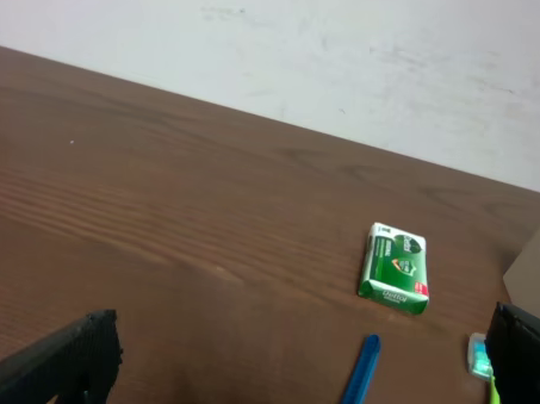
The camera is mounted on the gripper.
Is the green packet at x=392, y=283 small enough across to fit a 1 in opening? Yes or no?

no

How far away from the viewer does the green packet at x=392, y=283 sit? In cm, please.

The camera is 33 cm from the green packet at x=392, y=283.

